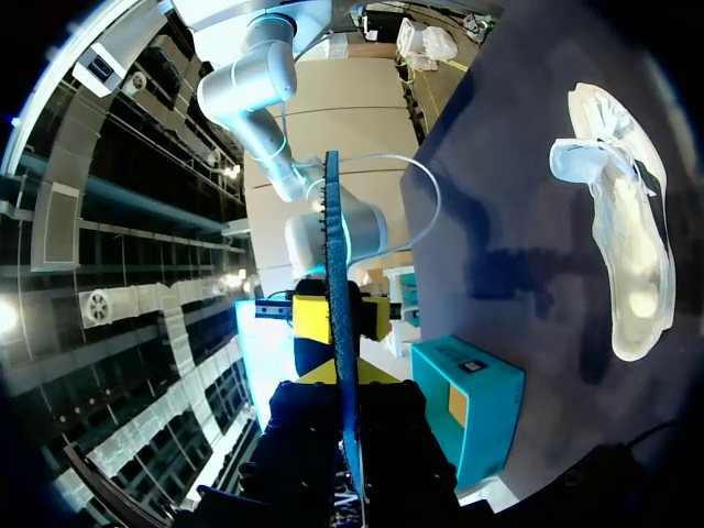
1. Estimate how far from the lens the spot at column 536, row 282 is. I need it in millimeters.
307 mm or so.
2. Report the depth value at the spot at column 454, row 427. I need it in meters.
Somewhere near 0.562 m.
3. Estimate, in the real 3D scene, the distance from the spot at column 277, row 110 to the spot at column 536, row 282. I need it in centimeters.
261.0 cm or so.
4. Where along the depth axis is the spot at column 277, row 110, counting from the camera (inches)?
Roughly 77.1 in from the viewpoint.
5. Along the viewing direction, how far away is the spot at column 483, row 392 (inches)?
The camera is 12.6 in from the spot at column 483, row 392.
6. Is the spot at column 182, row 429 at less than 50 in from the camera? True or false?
False.
